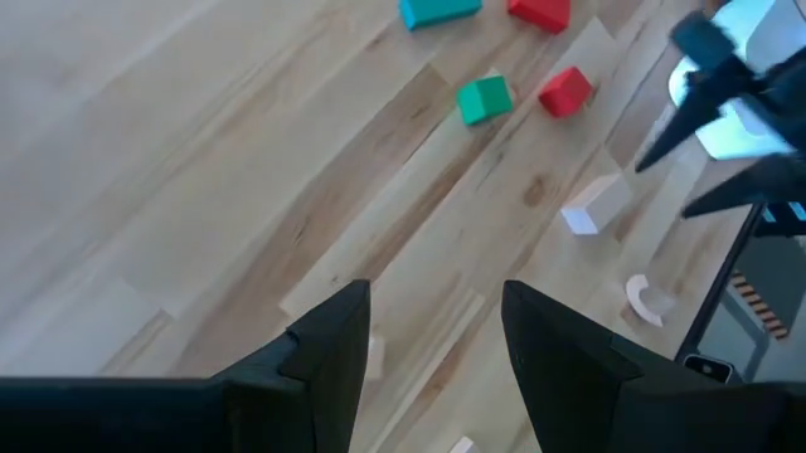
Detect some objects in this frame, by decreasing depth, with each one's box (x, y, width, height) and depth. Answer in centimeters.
white block: [626, 274, 38, 53]; 41.0 cm
white arch block: [626, 274, 48, 53]; 40.5 cm
white block: [562, 174, 70, 61]; 37.5 cm
red block: [539, 67, 54, 51]; 37.0 cm
teal block: [458, 76, 56, 50]; 33.4 cm

